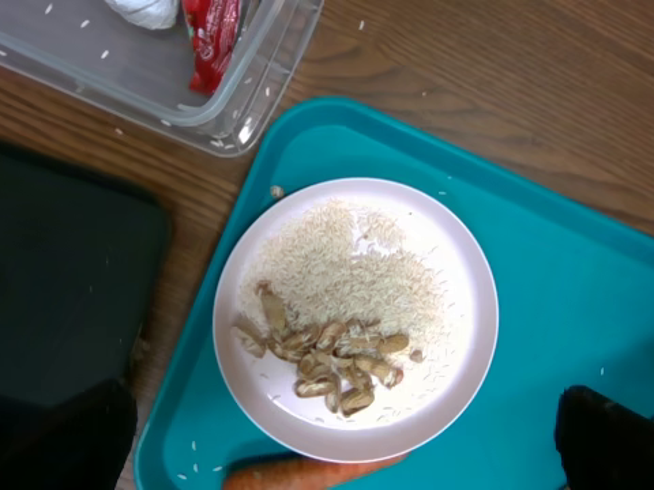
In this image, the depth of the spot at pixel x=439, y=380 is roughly 303 mm.
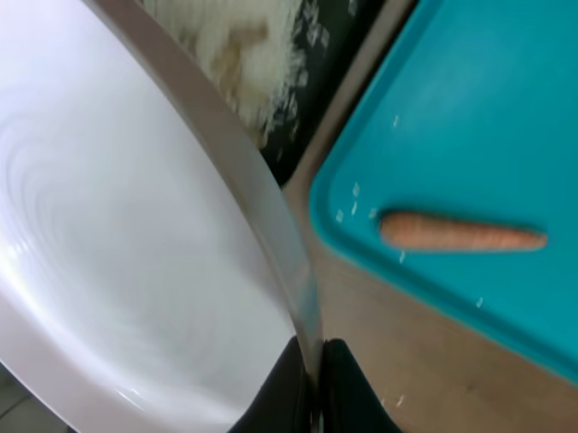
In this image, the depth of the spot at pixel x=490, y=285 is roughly 312 mm.
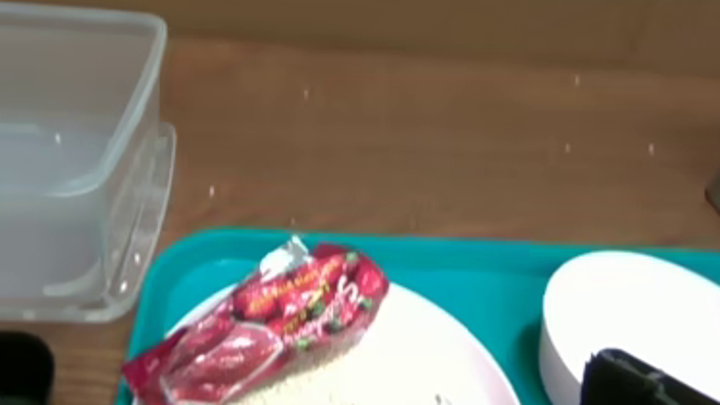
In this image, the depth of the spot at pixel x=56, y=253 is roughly 313 mm.
